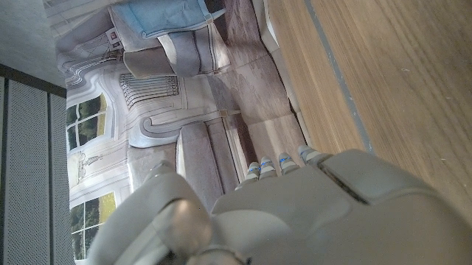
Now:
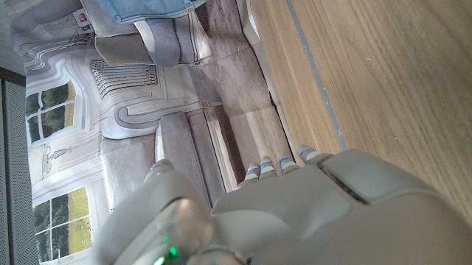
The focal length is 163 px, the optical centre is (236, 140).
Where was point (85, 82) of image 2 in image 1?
[115, 94]
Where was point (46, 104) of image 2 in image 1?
[82, 115]
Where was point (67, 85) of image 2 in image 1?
[99, 98]
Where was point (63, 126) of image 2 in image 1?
[95, 135]
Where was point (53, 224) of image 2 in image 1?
[86, 226]
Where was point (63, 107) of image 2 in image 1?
[96, 118]
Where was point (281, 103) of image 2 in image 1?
[301, 110]
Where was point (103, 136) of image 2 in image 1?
[130, 145]
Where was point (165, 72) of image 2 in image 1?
[186, 82]
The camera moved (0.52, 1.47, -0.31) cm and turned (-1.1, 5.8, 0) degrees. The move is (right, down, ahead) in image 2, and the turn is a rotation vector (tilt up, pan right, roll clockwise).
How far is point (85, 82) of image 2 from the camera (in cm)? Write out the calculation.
Same point in image 1: (115, 94)
Lens distortion: small
Without the rotation = (115, 94) rotated by (1.1, -5.8, 0) degrees = (86, 86)
Shift in y = 86 − 82 = 4 px, too small to triangulate
Depth by eye ≈ 52.6 cm
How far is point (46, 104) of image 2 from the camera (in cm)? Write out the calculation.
Same point in image 1: (82, 115)
Lens distortion: small
Without the rotation = (82, 115) rotated by (1.1, -5.8, 0) degrees = (47, 109)
Shift in y = 109 − 104 = 5 px, too small to triangulate
Depth by eye ≈ 55.5 cm
